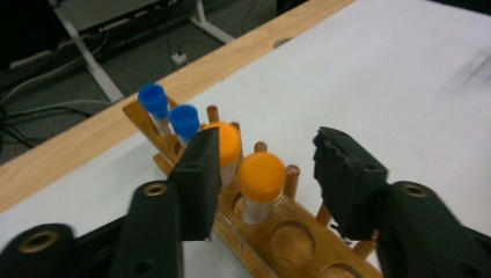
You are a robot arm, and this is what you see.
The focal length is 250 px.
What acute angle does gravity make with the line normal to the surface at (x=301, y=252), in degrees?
about 4 deg

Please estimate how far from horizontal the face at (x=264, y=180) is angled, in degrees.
about 14 deg

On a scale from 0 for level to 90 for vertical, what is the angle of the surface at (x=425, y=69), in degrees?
about 0 deg

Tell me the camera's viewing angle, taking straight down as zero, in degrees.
about 39 deg

